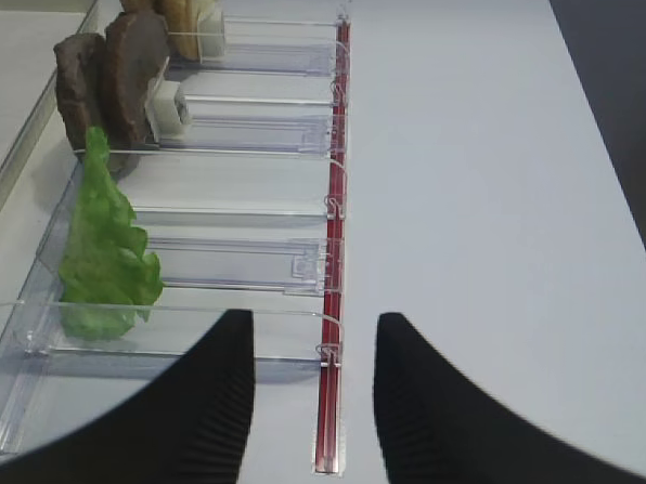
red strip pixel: (334, 311)
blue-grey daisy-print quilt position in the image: can't see any blue-grey daisy-print quilt
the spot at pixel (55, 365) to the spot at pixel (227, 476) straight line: 9.4in
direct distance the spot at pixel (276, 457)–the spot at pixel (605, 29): 24.9in
